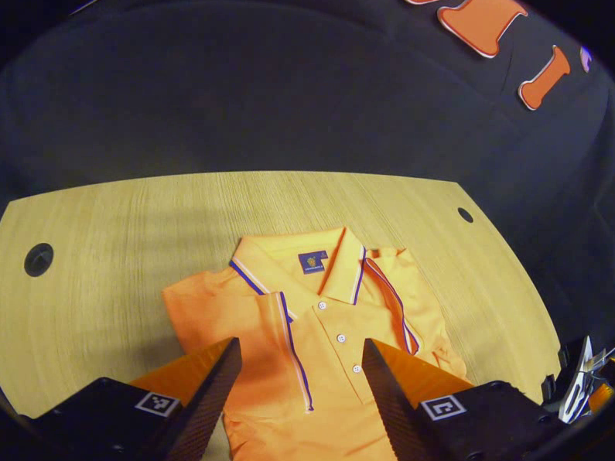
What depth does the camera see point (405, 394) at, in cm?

The camera sees point (405, 394) at a depth of 7.7cm.

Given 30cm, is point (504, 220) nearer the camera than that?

Nope

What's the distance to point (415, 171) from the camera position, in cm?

In camera coordinates, point (415, 171) has a depth of 56.2cm.

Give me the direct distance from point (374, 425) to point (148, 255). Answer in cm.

Between point (374, 425) and point (148, 255), the distance is 35.6cm.

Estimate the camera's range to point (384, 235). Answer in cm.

The estimated depth of point (384, 235) from the camera is 40.6cm.

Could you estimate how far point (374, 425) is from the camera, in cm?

The distance from the camera to point (374, 425) is 18.2cm.

